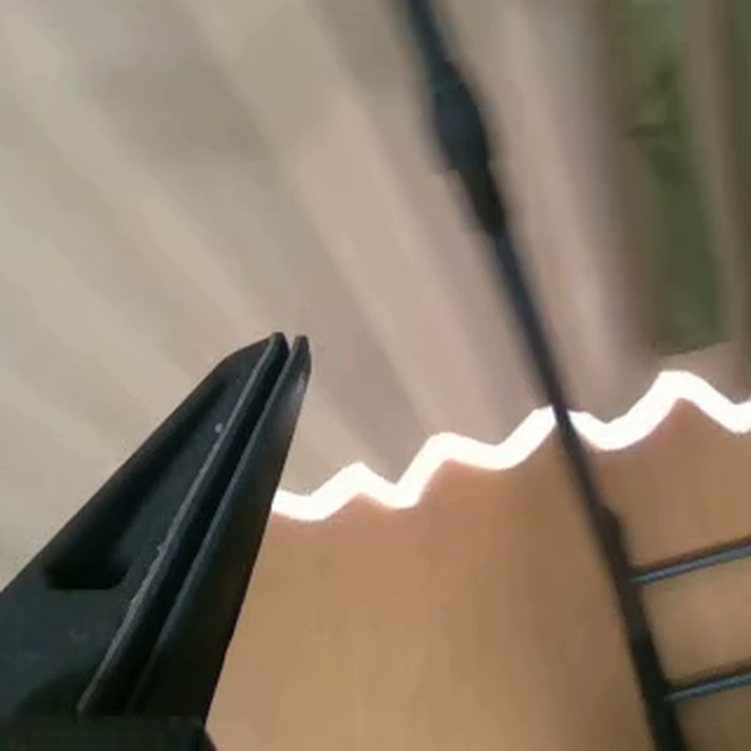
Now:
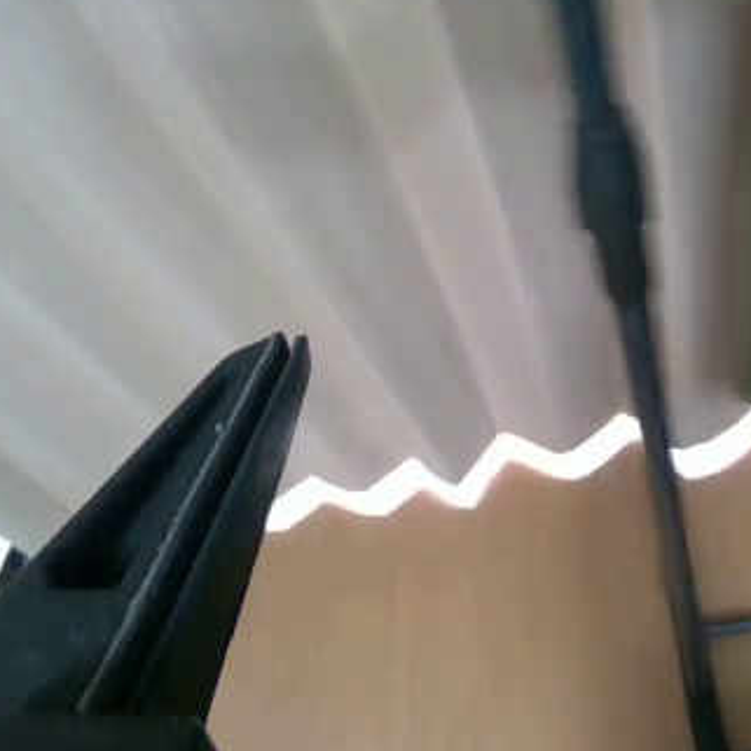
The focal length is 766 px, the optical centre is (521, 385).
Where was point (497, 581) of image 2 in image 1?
[440, 564]
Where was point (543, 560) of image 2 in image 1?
[482, 539]
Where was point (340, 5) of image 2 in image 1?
[227, 26]
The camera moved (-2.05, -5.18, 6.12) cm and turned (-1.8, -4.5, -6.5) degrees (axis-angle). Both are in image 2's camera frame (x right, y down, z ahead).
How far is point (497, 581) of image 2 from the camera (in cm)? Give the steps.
Match in image 1: (440, 564)
Lens distortion: small
Corrected for the turn = (440, 564) rotated by (1.8, 4.5, 6.5) degrees = (483, 531)
Parallax in y = 531 - 581 = -50 px
Pixels from centre = 531 - 385 = 146 px
Depth = (focal length * move down - pixels from centre * move ahead) / parallax = (766 * (-5.18) - 146 * 6.12) / (-50) = (-3967.88 - 893.52) / (-50) = -4861.4 / (-50) = 97.2 cm
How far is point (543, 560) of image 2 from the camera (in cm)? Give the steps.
Match in image 1: (482, 539)
Lens distortion: small
Corrected for the turn = (482, 539) rotated by (1.8, 4.5, 6.5) degrees = (526, 512)
Parallax in y = 512 - 560 = -48 px
Pixels from centre = 512 - 385 = 127 px
Depth = (focal length * move down - pixels from centre * move ahead) / parallax = (766 * (-5.18) - 127 * 6.12) / (-48) = (-3967.88 - 777.24) / (-48) = -4745.12 / (-48) = 98.9 cm
